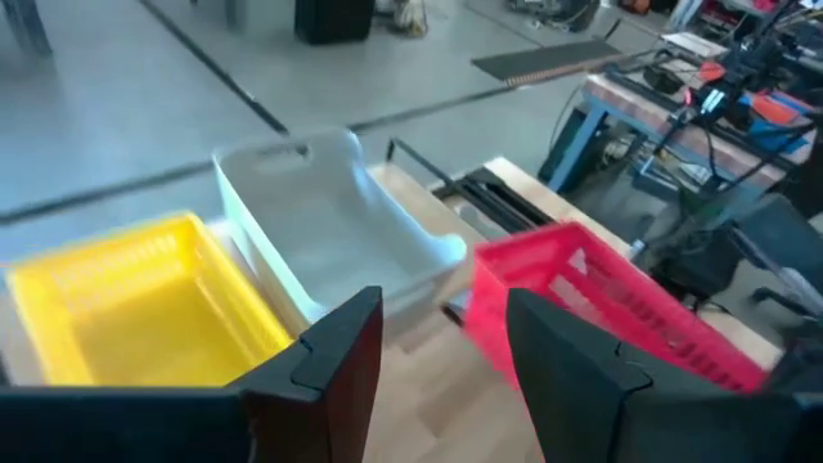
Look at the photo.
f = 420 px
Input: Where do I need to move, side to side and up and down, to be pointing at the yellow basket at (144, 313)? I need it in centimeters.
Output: 21.5cm to the left, 10.7cm down
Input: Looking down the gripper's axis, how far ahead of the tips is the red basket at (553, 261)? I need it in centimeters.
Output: roughly 16.1cm
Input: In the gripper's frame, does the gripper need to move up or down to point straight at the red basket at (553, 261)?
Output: down
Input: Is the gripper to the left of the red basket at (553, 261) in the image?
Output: yes
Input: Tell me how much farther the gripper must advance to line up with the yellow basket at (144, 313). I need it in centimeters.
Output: roughly 17.7cm
